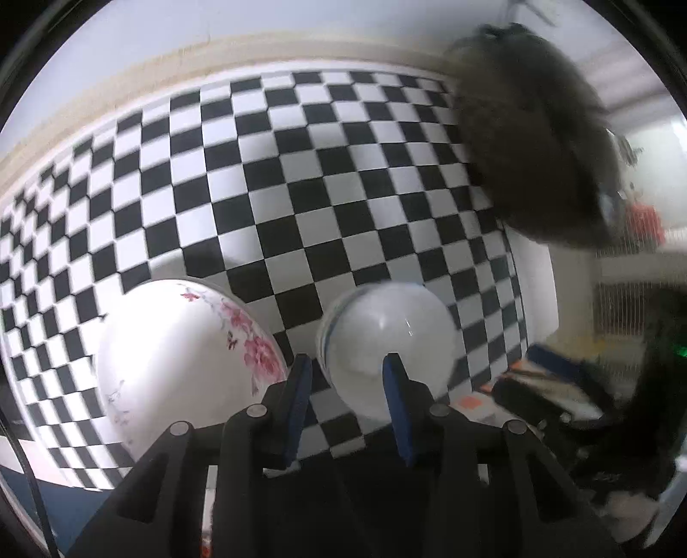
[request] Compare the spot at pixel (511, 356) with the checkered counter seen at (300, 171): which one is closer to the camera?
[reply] checkered counter seen at (300, 171)
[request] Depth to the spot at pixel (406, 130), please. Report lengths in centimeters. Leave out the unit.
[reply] 35.0
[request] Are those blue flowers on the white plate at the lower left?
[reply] No, the flowers on that plate are pink.
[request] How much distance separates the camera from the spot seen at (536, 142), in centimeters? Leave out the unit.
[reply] 21.1
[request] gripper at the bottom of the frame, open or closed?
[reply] Open
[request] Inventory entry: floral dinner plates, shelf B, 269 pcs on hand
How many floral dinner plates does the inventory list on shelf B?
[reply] The inventory lists 269 pcs on shelf B.
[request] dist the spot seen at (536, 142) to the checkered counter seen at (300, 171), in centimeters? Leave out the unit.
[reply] 29.7
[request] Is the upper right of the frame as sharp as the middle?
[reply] No, the upper right is noticeably blurrier than the middle.
